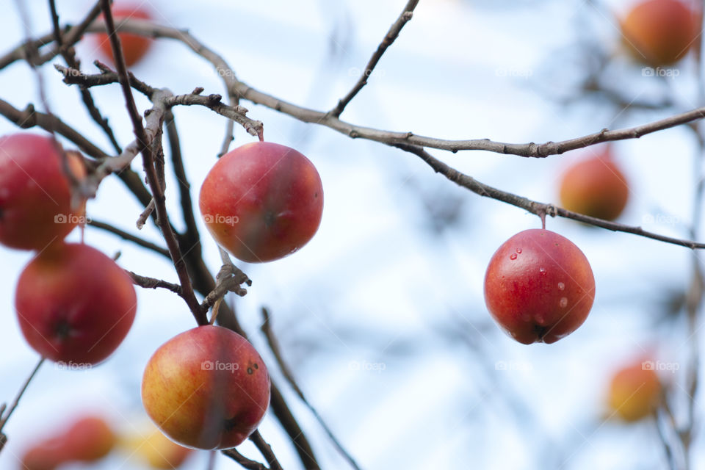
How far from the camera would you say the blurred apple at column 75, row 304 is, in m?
0.547m.
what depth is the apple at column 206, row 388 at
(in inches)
23.3in.
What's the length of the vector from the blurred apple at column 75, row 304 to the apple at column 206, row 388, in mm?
91mm.
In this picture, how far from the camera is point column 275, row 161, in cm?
61.9cm.
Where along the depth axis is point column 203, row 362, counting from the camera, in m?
0.588m.
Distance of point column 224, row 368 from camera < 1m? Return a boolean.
True
